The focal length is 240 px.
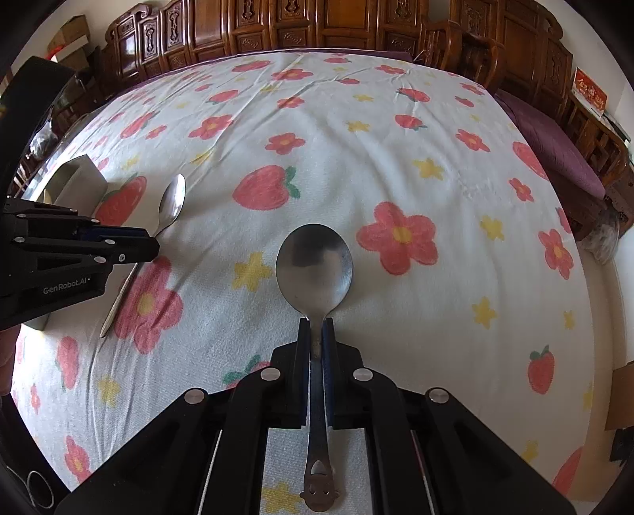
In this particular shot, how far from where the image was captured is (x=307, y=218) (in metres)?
0.163

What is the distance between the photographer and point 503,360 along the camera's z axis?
112mm

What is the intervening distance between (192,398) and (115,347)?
12.2cm

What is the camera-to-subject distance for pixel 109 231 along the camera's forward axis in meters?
0.119

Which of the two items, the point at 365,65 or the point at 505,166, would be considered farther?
the point at 365,65

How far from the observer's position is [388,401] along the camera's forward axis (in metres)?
0.063

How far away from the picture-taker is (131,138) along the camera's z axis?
0.258 m

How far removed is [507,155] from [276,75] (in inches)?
14.18

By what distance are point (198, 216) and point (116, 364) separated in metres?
0.128

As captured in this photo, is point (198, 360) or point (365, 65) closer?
point (198, 360)

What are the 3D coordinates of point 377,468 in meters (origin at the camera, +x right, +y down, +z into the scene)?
(0.015, 0.049, 0.043)

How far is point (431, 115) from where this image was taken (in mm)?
234

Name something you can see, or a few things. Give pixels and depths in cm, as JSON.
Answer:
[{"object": "round-bowled spoon", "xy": [314, 265], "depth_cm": 13.2}]

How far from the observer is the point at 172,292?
0.142m

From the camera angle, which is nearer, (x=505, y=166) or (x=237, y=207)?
(x=237, y=207)

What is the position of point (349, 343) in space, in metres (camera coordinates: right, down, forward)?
(0.018, 0.041, 0.125)

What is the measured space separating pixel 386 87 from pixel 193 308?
0.360 meters

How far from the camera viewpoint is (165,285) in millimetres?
145
